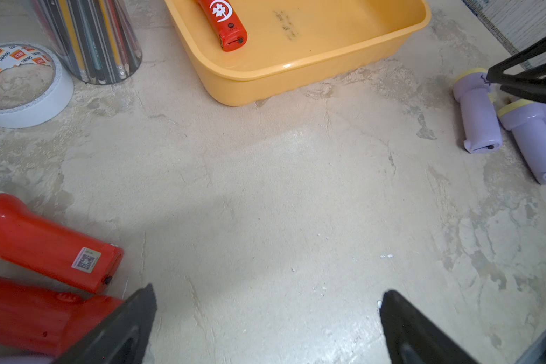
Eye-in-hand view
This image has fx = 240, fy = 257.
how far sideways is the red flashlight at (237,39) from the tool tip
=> 1.8in to the left
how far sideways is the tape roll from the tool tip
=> 11.6in to the left
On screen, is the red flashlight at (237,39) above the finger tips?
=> yes
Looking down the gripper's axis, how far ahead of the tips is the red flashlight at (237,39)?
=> 11.6in
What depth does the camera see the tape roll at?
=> 10.2in
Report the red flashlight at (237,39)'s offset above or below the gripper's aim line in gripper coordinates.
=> 3.7in up
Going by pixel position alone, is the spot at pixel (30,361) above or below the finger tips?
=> below
